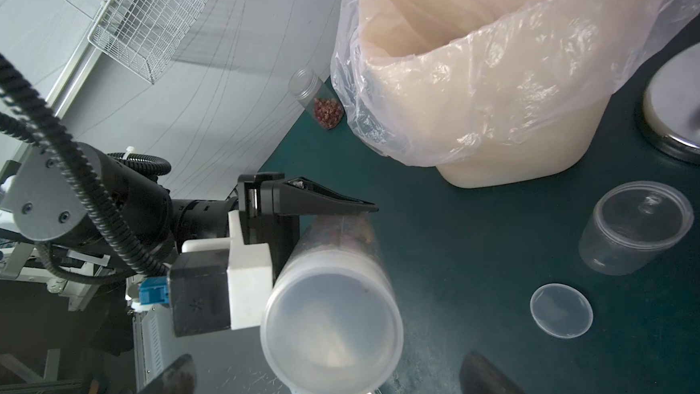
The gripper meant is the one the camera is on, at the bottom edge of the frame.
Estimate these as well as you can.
Work out how the tool tip must move in its own frame to touch the cream bin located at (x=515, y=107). [m]
Roughly 0.139 m to the right, 0.065 m up and 0.153 m forward.
How far does the loose lid lie from the point of view of this shot (m)?
That's 0.311 m.
In the left-right direction, how far is the empty open jar from the fingers (m)?
About 0.270 m to the right, I think.
